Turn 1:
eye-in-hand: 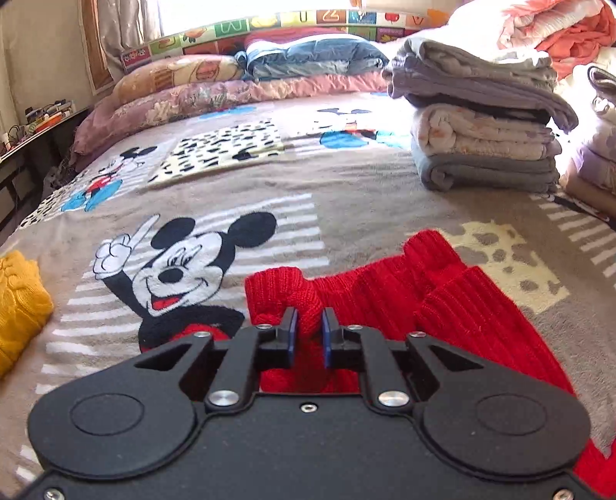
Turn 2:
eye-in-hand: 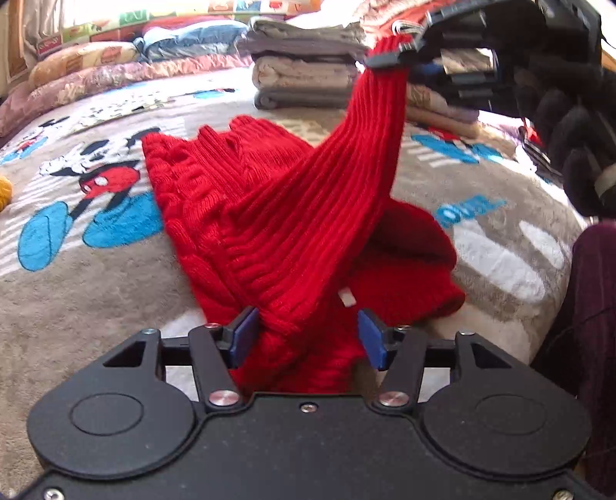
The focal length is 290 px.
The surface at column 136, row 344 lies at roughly 3.1 inches from the camera.
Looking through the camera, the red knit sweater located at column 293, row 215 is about 7.3 inches away.
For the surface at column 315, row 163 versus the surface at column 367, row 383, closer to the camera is the surface at column 367, row 383.
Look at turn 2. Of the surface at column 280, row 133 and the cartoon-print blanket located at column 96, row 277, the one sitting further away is the surface at column 280, row 133.
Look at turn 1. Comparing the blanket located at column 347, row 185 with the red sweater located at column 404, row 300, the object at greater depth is the blanket.
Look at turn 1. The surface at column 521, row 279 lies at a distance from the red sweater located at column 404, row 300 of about 5.2 inches.
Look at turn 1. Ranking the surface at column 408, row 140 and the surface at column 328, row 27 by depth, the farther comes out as the surface at column 328, row 27.
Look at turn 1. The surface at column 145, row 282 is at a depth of 10.0 inches.
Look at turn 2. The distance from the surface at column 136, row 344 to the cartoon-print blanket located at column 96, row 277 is 5.6 inches.
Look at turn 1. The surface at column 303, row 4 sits 42.6 inches from the camera.
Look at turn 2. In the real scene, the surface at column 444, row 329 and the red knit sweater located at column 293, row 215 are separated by 5.1 inches, point to point.
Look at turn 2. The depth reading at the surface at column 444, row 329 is 6.9 inches.
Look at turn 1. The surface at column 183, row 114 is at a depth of 35.7 inches.
